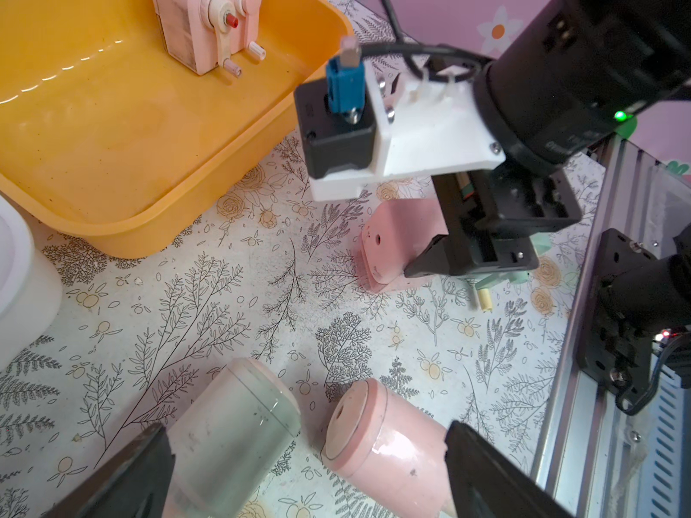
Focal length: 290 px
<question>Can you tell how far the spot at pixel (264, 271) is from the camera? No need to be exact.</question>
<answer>That's 10 in.</answer>
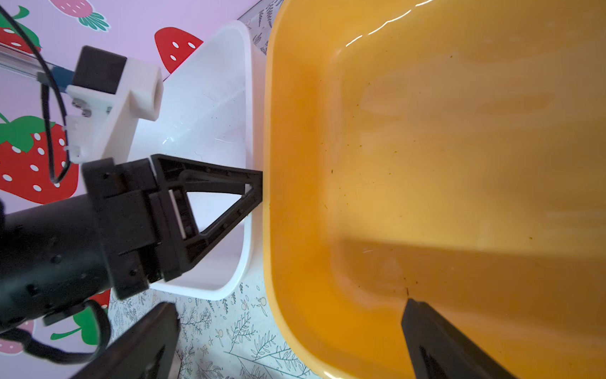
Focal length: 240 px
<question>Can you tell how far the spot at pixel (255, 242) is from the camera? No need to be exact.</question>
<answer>That's 8 in.</answer>
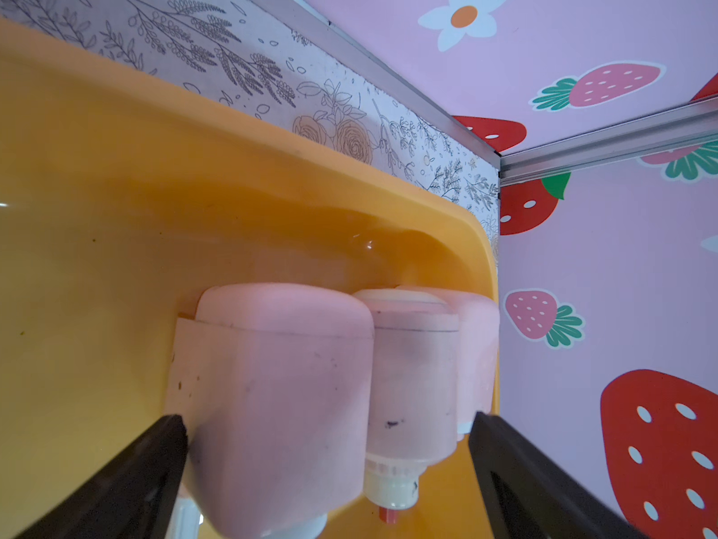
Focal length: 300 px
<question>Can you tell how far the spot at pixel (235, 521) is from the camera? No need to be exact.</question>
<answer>That's 3 in.</answer>
